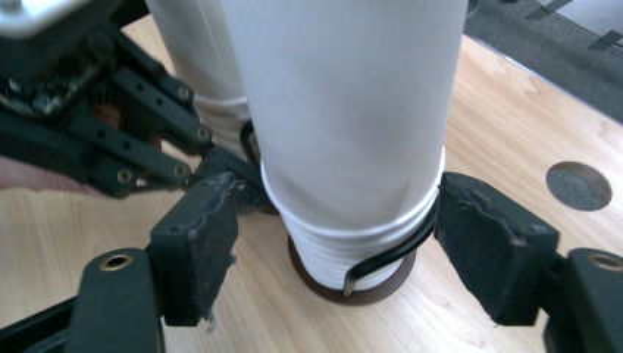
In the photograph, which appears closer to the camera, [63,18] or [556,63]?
[63,18]

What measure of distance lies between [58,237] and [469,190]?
37.8cm

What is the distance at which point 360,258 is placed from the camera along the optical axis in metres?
0.16

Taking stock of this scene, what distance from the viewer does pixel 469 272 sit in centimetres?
8.5

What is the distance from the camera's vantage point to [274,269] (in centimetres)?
27.7

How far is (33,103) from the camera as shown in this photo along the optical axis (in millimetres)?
113

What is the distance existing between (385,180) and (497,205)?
0.138ft

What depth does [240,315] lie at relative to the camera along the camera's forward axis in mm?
262

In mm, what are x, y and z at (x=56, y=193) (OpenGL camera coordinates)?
(-275, -18, -343)

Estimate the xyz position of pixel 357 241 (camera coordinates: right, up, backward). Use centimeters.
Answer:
(2.1, -2.9, -14.2)

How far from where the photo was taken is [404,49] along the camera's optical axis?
8.0cm

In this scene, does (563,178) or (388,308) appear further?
(563,178)

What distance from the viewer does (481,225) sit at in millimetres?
79

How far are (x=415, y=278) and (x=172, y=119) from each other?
0.22m

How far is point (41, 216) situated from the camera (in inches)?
13.02

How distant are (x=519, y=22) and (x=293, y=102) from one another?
1.69m

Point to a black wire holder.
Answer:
[388, 253]
